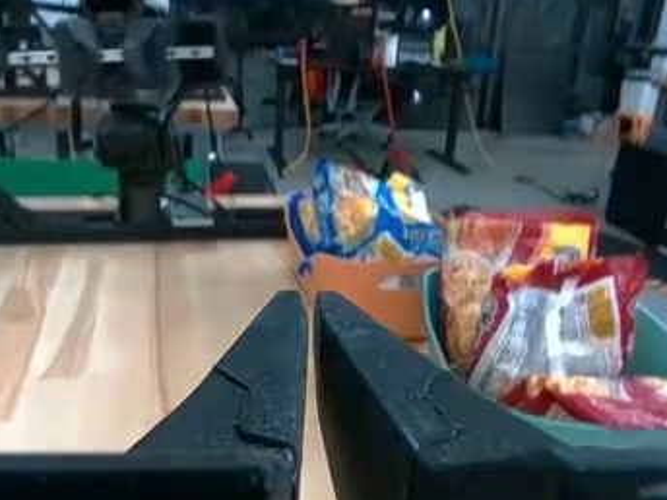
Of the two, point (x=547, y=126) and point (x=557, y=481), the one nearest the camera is point (x=557, y=481).
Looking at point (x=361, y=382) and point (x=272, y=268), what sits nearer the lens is point (x=361, y=382).
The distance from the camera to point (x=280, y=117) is 494.4 centimetres.
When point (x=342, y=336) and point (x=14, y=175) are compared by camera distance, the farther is point (x=14, y=175).
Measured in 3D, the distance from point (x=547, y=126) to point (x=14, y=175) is 512.5 centimetres.
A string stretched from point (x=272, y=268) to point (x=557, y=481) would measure 64.2 centimetres.
